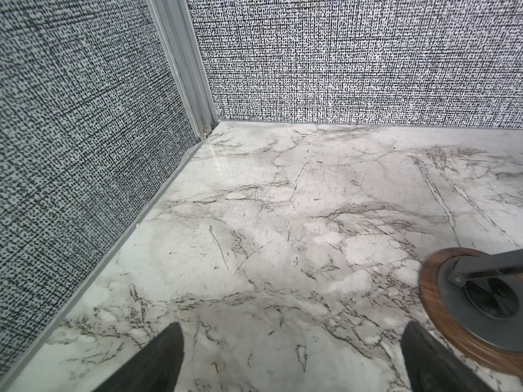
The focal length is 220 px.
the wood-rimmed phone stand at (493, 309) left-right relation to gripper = Right.
